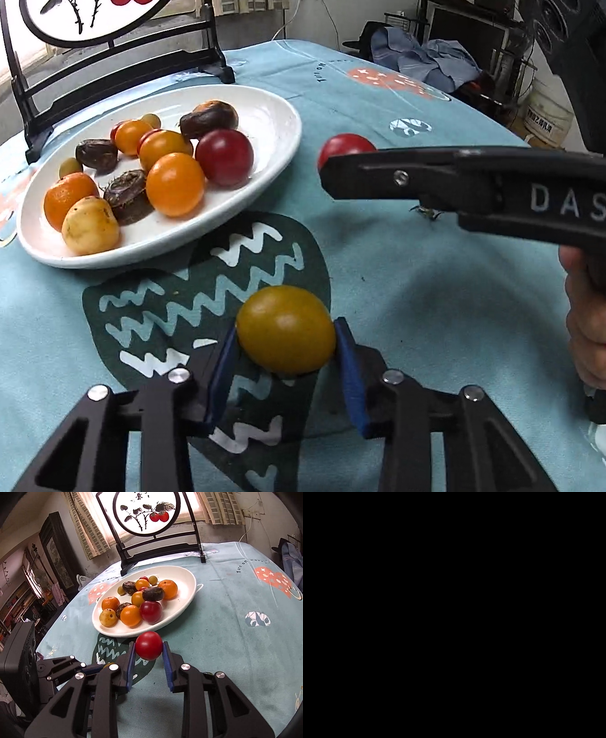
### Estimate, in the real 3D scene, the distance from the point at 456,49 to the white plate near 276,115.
1260 millimeters

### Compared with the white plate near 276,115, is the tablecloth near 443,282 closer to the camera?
yes

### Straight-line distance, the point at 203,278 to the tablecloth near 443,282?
138 millimeters

